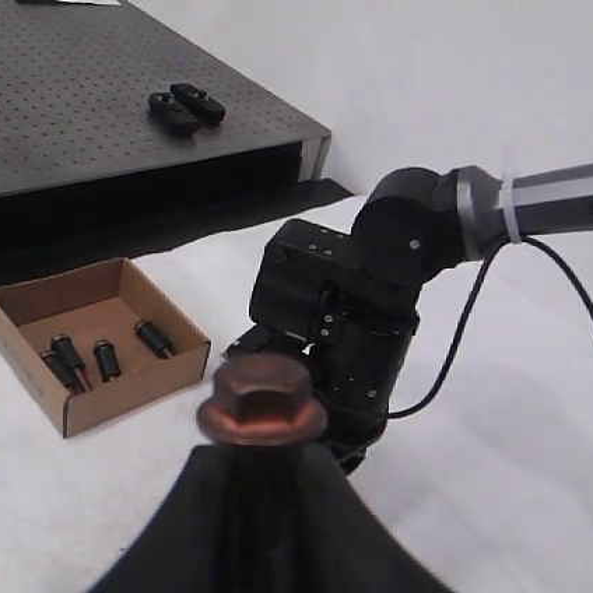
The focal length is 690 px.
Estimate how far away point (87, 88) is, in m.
1.003
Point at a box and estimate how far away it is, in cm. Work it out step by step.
Location: (23, 351)
Endpoints: (14, 371), (173, 302)
Size in pixels = sqrt((173 - 14)^2 + (371 - 302)^2) = 173 px
Physical size: about 15.9 cm
Distance from the camera = focal length * physical size / size in pixels = 690 * 15.9 / 173 = 63.4 cm
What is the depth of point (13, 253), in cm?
77.6
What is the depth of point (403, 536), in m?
0.577
